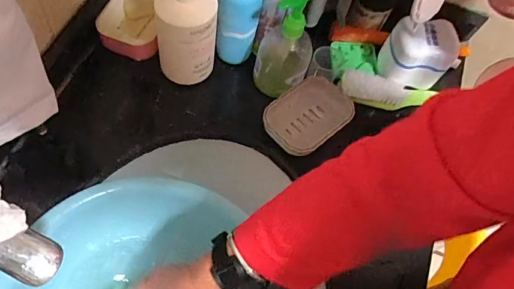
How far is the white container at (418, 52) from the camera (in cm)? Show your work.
Endpoints: (378, 53), (459, 53)
Actual size ≈ 11.0 cm
Apparent size = 459 − 378 = 81 px
Focal length ≈ 380 px
Distance = focal length × actual size / apparent size = 380 × 11.0 / 81 = 51.6 cm
